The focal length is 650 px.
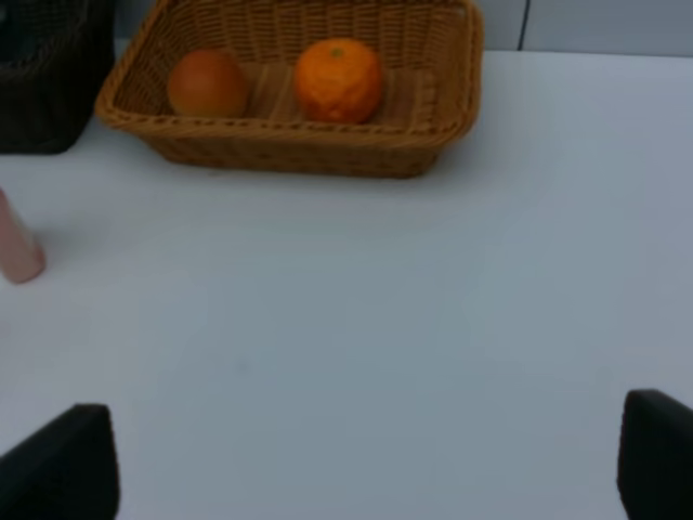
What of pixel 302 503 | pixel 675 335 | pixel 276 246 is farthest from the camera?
pixel 276 246

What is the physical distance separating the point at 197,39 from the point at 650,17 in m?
0.425

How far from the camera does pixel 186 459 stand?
394 millimetres

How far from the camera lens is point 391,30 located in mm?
612

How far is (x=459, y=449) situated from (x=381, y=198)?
0.219 meters

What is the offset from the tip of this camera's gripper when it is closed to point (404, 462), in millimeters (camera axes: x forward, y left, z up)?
(266, -31, -86)

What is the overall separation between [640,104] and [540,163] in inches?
4.90

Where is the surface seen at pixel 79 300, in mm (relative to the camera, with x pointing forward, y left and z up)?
(478, 192, -26)

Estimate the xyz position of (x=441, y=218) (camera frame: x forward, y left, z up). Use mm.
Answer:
(513, -76, 36)

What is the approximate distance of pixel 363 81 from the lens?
1.771ft

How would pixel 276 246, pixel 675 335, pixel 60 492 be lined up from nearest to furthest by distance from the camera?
1. pixel 60 492
2. pixel 675 335
3. pixel 276 246

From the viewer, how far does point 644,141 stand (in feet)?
1.830

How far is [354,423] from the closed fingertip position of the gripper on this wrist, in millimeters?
292

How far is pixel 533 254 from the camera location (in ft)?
1.589

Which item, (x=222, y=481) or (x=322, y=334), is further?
(x=322, y=334)

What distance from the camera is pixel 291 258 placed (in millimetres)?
493

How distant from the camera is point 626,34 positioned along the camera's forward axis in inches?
24.56

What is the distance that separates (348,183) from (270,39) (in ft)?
0.616

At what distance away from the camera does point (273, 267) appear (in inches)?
19.23

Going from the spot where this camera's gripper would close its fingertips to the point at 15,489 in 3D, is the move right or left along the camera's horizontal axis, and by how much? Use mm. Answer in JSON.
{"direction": "left", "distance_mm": 49}

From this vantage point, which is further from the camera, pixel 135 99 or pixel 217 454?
pixel 135 99

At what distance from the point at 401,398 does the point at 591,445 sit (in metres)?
0.114

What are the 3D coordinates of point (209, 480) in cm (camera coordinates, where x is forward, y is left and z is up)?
(38.5, 7.9, -12.6)

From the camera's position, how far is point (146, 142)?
1.746 feet

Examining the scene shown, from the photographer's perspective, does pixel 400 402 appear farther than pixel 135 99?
No

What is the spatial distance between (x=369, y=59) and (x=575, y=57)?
0.741 ft

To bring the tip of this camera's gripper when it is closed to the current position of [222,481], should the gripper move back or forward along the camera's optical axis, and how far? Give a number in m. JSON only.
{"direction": "forward", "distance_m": 0.264}
